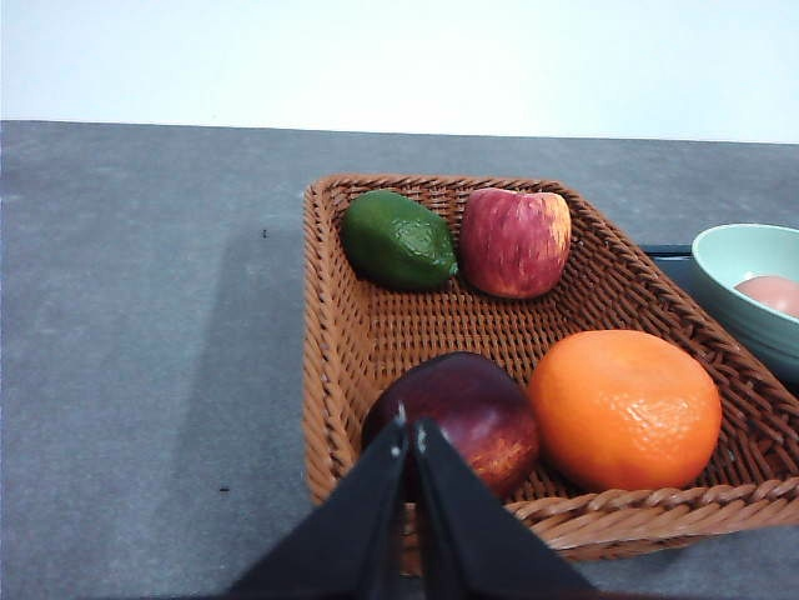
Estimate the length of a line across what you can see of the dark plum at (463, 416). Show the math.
True span ≈ 6.2 cm
Opposite edges: (386, 389), (540, 444)
Span in pixels = √((540 − 386)² + (444 − 389)²) = 164 px
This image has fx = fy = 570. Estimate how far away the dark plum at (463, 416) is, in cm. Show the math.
Depth = focal length × true span / span in pixels = 570 × 6.2 / 164 = 21.5 cm
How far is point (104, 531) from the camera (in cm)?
22.8
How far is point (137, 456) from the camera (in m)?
0.260
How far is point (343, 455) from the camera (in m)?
0.183
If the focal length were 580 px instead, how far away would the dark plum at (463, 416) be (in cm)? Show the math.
Depth = focal length × true span / span in pixels = 580 × 6.2 / 164 = 21.9 cm
